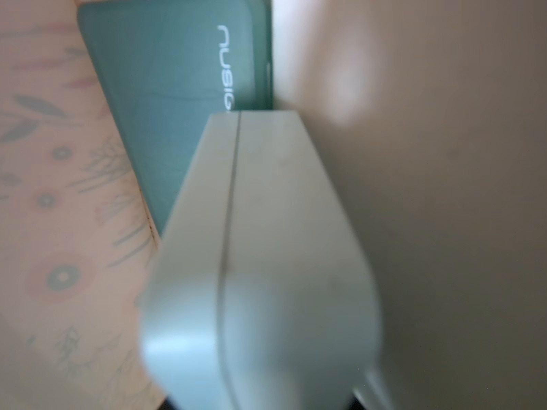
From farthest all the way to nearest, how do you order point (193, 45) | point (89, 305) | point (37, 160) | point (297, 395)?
point (89, 305), point (37, 160), point (193, 45), point (297, 395)

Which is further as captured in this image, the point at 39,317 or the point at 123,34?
the point at 39,317

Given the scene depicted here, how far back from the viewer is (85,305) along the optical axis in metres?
0.135

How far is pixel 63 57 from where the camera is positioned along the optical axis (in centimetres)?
10.0

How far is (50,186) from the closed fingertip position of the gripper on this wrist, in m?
0.124

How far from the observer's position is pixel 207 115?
9.7cm

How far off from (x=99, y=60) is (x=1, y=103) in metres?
0.045

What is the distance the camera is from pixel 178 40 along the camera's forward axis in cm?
8.4

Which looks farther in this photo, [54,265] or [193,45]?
[54,265]

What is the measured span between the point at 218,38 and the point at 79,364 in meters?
0.191

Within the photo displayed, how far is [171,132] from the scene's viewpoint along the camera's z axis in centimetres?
10.6

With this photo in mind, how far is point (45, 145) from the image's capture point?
10.4cm

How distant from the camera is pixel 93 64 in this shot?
101 mm

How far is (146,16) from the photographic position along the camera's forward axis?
0.082m

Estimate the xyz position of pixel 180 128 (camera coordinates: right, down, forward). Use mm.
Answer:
(-44, -33, 104)

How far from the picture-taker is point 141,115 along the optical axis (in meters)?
0.106

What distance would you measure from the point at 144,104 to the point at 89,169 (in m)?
0.052

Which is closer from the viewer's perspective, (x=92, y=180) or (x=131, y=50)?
(x=131, y=50)

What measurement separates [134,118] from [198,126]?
3.6cm

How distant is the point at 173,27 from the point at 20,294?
145mm

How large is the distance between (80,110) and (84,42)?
3.0 cm

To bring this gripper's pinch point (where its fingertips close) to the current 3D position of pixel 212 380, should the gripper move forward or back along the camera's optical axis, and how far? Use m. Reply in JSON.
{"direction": "back", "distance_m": 0.060}

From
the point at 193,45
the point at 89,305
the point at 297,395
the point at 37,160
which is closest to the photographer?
the point at 297,395

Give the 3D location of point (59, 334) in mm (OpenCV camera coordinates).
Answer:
(-127, 72, 128)

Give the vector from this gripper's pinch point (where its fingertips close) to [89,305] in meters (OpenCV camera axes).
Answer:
(-0.109, 0.010, 0.041)

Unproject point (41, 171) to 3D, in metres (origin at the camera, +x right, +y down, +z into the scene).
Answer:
(-0.116, -0.015, 0.106)
